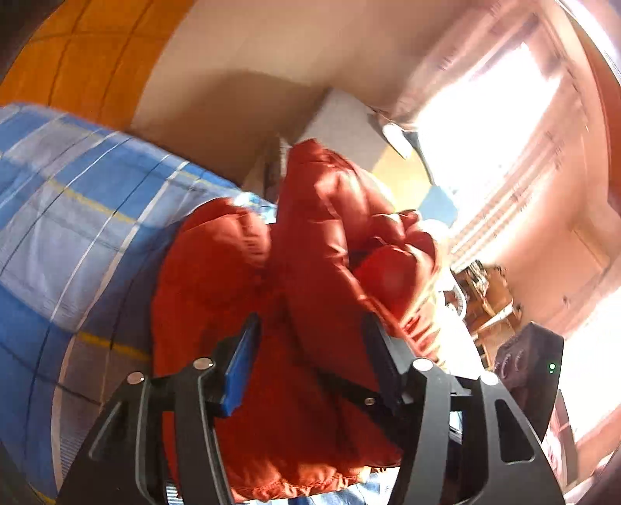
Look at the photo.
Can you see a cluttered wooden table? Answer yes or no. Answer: Yes.
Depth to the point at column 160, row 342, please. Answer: Approx. 5.6 inches.
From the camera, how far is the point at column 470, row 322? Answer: Approx. 68.9 inches.
